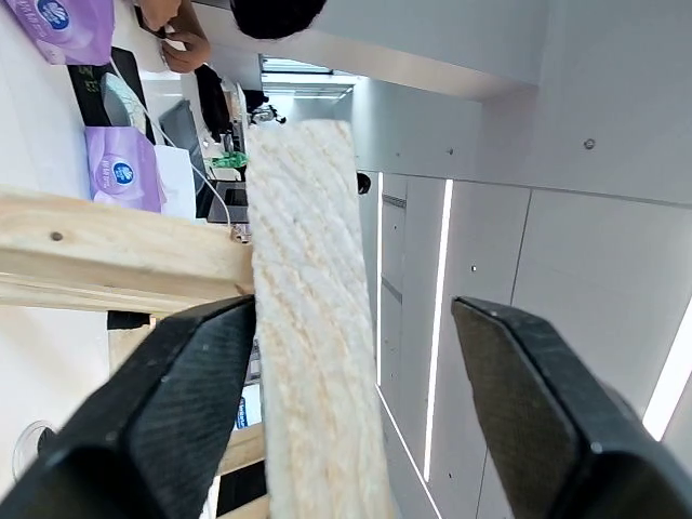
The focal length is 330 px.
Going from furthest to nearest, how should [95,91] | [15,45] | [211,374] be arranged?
1. [95,91]
2. [15,45]
3. [211,374]

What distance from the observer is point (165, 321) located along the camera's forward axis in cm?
6.8

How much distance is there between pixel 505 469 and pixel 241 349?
0.218ft

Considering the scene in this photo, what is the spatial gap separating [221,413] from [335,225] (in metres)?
0.053

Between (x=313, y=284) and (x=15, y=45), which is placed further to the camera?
(x=15, y=45)

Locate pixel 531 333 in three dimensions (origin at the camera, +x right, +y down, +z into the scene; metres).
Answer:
(0.036, 0.010, 0.066)

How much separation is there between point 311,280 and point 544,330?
0.053 meters

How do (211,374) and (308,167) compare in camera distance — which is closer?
(211,374)

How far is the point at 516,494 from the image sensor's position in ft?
0.215

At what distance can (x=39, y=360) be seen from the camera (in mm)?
289

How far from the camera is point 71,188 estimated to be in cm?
37.2

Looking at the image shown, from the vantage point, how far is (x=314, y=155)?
0.091 m

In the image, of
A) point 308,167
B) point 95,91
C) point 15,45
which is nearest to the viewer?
point 308,167

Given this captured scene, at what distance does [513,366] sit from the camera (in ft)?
0.214

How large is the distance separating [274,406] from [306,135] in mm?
72

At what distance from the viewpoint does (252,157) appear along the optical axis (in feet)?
0.292

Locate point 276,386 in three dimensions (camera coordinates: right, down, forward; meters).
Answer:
(-0.018, 0.024, 0.076)

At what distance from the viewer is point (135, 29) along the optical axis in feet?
2.011

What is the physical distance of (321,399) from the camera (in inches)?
3.00

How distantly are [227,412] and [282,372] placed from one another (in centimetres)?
1.6

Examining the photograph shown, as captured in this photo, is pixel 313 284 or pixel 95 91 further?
pixel 95 91

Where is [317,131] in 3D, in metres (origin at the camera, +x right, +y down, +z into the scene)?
(-0.010, -0.043, 0.092)

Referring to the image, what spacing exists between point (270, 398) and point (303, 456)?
15 millimetres
